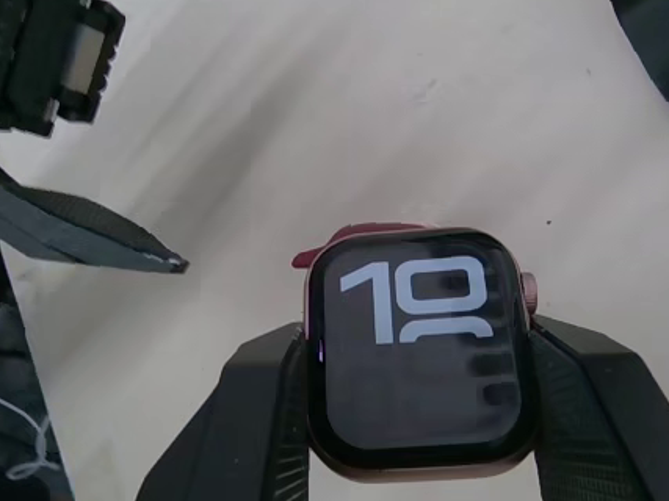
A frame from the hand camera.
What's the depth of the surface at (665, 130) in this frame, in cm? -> Looks like 18.1 cm.
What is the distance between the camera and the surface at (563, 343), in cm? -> I'd estimate 8.2 cm.
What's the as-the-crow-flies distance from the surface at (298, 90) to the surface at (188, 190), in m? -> Around 0.073 m, point to point.
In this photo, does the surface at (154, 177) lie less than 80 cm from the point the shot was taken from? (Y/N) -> Y
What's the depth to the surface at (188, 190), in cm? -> It's 30.7 cm away.
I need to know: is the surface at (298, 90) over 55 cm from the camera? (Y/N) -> N
